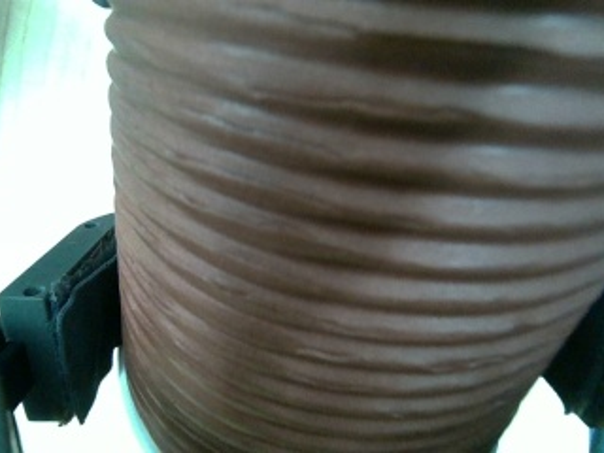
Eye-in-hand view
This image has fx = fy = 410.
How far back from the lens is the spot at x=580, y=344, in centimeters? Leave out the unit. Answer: 7.2
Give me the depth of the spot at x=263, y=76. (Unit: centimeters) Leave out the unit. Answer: 3.9
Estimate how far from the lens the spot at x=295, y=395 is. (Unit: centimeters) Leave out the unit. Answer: 5.2
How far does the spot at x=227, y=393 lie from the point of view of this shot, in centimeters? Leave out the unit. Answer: 5.5
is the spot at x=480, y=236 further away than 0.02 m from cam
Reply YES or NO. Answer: YES
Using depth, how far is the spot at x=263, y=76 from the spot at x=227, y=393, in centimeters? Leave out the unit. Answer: 4.1
